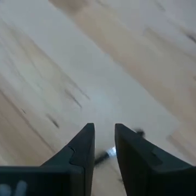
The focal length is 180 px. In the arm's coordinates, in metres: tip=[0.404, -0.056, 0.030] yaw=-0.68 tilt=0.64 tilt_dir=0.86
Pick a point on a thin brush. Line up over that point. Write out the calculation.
Thin brush: pixel (102, 158)
Spot straight below the gripper: (98, 135)
Offset right in the image ≈ 0.002 m
Offset up in the image ≈ -0.019 m
Image right, in the arm's axes = (cos(yaw), sin(yaw)) = (cos(-0.68), sin(-0.68)) = (0.778, -0.629)
Image up, in the arm's axes = (-sin(yaw), cos(yaw)) = (0.629, 0.778)
Move = offset right * image right + offset up * image up = 0.002 * (0.778, -0.629) + (-0.019) * (0.629, 0.778) = (-0.010, -0.016) m
Target = tip + move = (0.404, -0.056) + (-0.010, -0.016) = (0.394, -0.072) m
Length of the move = sqrt((-0.010)^2 + (-0.016)^2) = 0.019 m
Lined up already (within 0.02 m)? 0.019 < 0.02, so yes
